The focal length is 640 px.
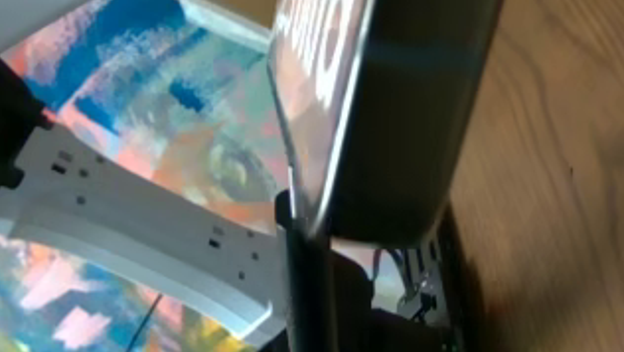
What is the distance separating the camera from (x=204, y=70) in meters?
1.010

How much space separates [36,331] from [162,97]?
25.69 inches

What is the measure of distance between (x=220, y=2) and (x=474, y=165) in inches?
19.01

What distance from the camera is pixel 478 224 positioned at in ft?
1.904

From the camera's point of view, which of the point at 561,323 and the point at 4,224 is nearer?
the point at 4,224

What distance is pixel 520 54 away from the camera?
0.633 meters

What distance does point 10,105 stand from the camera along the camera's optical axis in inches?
14.42

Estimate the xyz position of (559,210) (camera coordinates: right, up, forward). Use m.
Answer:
(0.185, -0.026, 0.479)

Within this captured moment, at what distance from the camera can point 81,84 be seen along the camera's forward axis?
1.029 m

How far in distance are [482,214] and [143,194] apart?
319 mm

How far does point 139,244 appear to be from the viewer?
0.384m

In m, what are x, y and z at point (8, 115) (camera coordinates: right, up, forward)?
(-0.173, 0.034, 0.364)

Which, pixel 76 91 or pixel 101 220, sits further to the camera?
pixel 76 91

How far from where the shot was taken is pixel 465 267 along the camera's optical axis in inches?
22.49

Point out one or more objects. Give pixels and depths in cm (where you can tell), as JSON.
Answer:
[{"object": "plug", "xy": [299, 283]}, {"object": "phone", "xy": [437, 16], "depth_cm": 3.8}]

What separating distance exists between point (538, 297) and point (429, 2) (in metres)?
0.463

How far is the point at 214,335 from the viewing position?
134.3cm

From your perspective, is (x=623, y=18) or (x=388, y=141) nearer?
(x=388, y=141)
